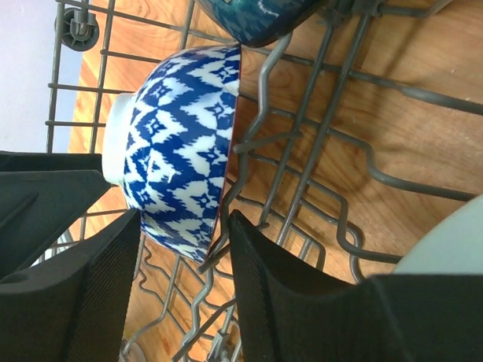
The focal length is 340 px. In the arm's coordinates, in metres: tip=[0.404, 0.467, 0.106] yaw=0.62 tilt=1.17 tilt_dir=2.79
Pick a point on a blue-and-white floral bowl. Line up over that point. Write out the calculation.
Blue-and-white floral bowl: at (169, 123)
Where the gripper would land: (184, 215)
Error right in the picture ≈ 0.009 m (measured in the arm's xy plane; from this camera angle, the point appears left of the landing spot)
Error up in the picture ≈ 0.038 m
Picture right, in the arm's axes = (cos(yaw), sin(yaw)) = (cos(0.62), sin(0.62)) = (0.814, 0.581)
Picture up, in the arm's axes = (-sin(yaw), cos(yaw)) = (-0.581, 0.814)
Move = error right × picture right + error up × picture up = 0.009 × (0.814, 0.581) + 0.038 × (-0.581, 0.814) = (-0.015, 0.036) m
Target = tip + move = (0.404, 0.467) + (-0.015, 0.036) = (0.389, 0.503) m
Distance to move = √((-0.015)² + 0.036²) = 0.039 m
Lined up before moving (within 0.02 m)? 0.039 ≥ 0.02, so no
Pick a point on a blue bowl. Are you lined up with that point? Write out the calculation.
Blue bowl: at (259, 11)
Where the gripper would land: (184, 215)
Error right in the picture ≈ 0.045 m
Error up in the picture ≈ 0.072 m
Picture right, in the arm's axes = (cos(yaw), sin(yaw)) = (cos(0.62), sin(0.62)) = (0.814, 0.581)
Picture up, in the arm's axes = (-sin(yaw), cos(yaw)) = (-0.581, 0.814)
Move = error right × picture right + error up × picture up = 0.045 × (0.814, 0.581) + 0.072 × (-0.581, 0.814) = (-0.005, 0.085) m
Target = tip + move = (0.404, 0.467) + (-0.005, 0.085) = (0.399, 0.552) m
Distance to move = √((-0.005)² + 0.085²) = 0.085 m
Lined up (within 0.02 m)? 0.085 ≥ 0.02, so no
